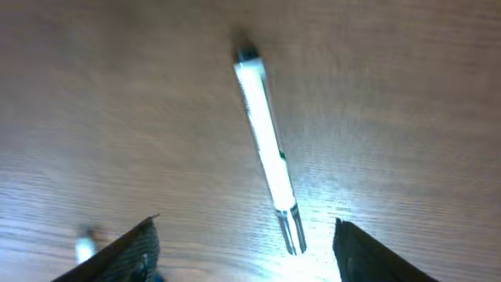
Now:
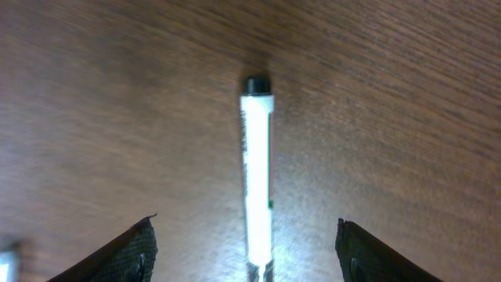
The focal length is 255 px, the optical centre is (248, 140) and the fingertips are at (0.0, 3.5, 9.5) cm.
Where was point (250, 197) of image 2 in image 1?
[263, 152]
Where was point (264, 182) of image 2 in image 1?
[272, 136]
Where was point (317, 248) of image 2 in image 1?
[335, 188]
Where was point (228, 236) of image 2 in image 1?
[255, 193]
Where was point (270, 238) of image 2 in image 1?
[290, 184]
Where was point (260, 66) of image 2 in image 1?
[244, 35]
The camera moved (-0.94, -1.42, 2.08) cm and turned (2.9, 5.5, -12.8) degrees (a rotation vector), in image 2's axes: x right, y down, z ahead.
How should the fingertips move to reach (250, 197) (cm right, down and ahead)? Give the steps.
In image 1: (263, 152)
Lens distortion: small
With the camera's turn undone = (263, 152) rotated by (-2.9, -5.5, 12.8) degrees = (234, 165)
Disparity in y = 165 - 197 = -32 px
Pixels from centre = 165 - 140 = 25 px
Depth = (focal length * move down - pixels from centre * move ahead) / disparity = (255 * (-1.42) - 25 * 2.08) / (-32) = (-362.1 - 52) / (-32) = -414.1 / (-32) = 12.9 cm
Right of the camera = (x - centre x) * depth / focal length = (250 - 248) * 12.9 / 255 = 0.1 cm
Down from the camera = (y - centre y) * depth / focal length = (197 - 140) * 12.9 / 255 = 2.9 cm
Offset = (right, down, depth) - fingertips = (0.1, 2.9, 12.9) - (0.0, 3.5, 9.5) = (0.1, -0.6, 3.4) cm
Would closing now pinch that exact spot? no
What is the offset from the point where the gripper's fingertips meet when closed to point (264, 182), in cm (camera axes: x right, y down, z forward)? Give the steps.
In image 1: (272, 136)
Lens distortion: small
With the camera's turn undone = (272, 136) rotated by (-2.9, -5.5, 12.8) degrees = (247, 151)
Disparity in y = 151 - 182 = -31 px
Pixels from centre = 151 - 140 = 11 px
Depth = (focal length * move down - pixels from centre * move ahead) / disparity = (255 * (-1.42) - 11 * 2.08) / (-31) = (-362.1 - 22.88) / (-31) = -384.98 / (-31) = 12.4 cm
Right of the camera = (x - centre x) * depth / focal length = (264 - 248) * 12.4 / 255 = 0.8 cm
Down from the camera = (y - centre y) * depth / focal length = (182 - 140) * 12.4 / 255 = 2.0 cm
Offset = (right, down, depth) - fingertips = (0.8, 2.0, 12.4) - (0.0, 3.5, 9.5) = (0.8, -1.5, 2.9) cm
Would closing now pinch that exact spot? no
